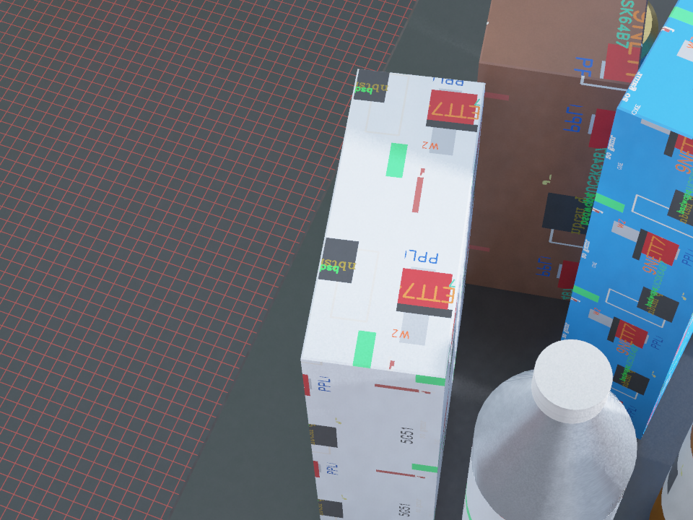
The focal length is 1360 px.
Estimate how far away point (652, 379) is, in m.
0.681
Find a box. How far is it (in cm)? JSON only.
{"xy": [546, 135], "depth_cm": 65.5}
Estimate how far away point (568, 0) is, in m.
0.635
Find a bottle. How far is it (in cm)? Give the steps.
Position in the image: (552, 442)
Edge pixels: (474, 429), (634, 429)
Size in pixels = 634 - 474 = 160 px
Real size ≈ 6.7 cm
Depth = focal length · real size / size in pixels = 1360 · 6.7 / 160 = 57.0 cm
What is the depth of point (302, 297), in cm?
79.2
